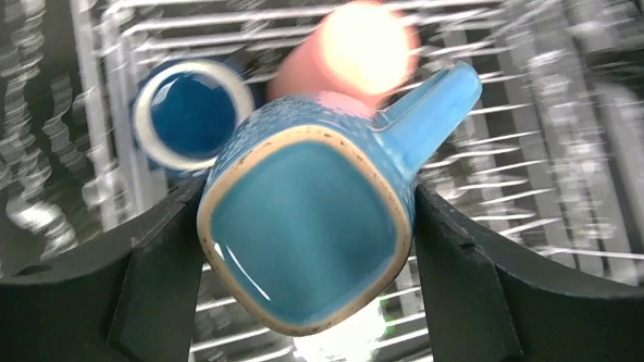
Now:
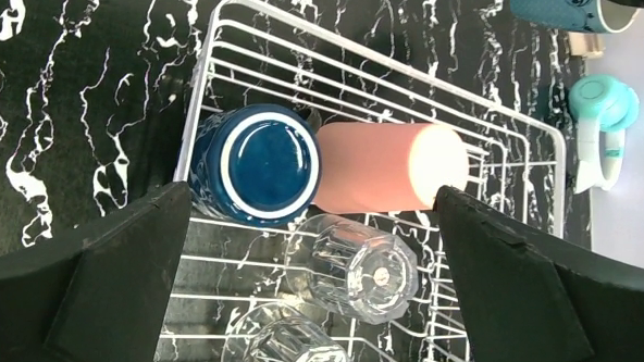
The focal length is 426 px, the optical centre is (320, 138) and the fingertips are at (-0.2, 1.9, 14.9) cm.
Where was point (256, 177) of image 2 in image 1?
[183, 131]
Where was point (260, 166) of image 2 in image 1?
[183, 120]
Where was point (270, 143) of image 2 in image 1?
[185, 97]
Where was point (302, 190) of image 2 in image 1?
[233, 128]
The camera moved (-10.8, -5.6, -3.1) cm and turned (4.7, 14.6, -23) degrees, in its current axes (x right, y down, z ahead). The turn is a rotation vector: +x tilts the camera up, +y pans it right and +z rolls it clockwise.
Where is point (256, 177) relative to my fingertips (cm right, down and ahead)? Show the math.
Match in image 1: (183, 131)
Lens distortion: small
Corrected for the turn = (183, 131) rotated by (-4.7, -14.6, 23) degrees = (62, 84)
Shift in x = 62 − 256 = -194 px
Pixels from centre = 62 − 320 = -258 px
Depth = (focal length × move right − pixels from centre × move ahead) ÷ shift = (426 × (-10.8) − (-258) × (-3.1)) ÷ (-194) = (-4600.8 − 799.8) ÷ (-194) = -5400.6 ÷ (-194) = 27.8 cm
Right of the camera = (x − centre x) × depth ÷ focal length = (256 − 320) × 27.8 ÷ 426 = -4.2 cm
Down from the camera = (y − centre y) × depth ÷ focal length = (177 − 138) × 27.8 ÷ 426 = 2.5 cm
From the fingertips = (right, down, depth) − fingertips = (-4.2, 2.5, 27.8) − (-0.2, 1.9, 14.9) = (-4.0, 0.6, 12.9) cm
Between the fingers? no
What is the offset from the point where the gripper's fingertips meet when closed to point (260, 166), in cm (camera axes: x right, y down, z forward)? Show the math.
Match in image 1: (183, 120)
Lens distortion: small
Corrected for the turn = (183, 120) rotated by (-4.7, -14.6, 23) degrees = (68, 73)
Shift in x = 68 − 260 = -192 px
Pixels from centre = 68 − 320 = -252 px
Depth = (focal length × move right − pixels from centre × move ahead) ÷ shift = (426 × (-10.8) − (-252) × (-3.1)) ÷ (-192) = (-4600.8 − 781.2) ÷ (-192) = -5382 ÷ (-192) = 28.0 cm
Right of the camera = (x − centre x) × depth ÷ focal length = (260 − 320) × 28.0 ÷ 426 = -3.9 cm
Down from the camera = (y − centre y) × depth ÷ focal length = (166 − 138) × 28.0 ÷ 426 = 1.8 cm
From the fingertips = (right, down, depth) − fingertips = (-3.9, 1.8, 28.0) − (-0.2, 1.9, 14.9) = (-3.7, -0.1, 13.1) cm
Between the fingers? no
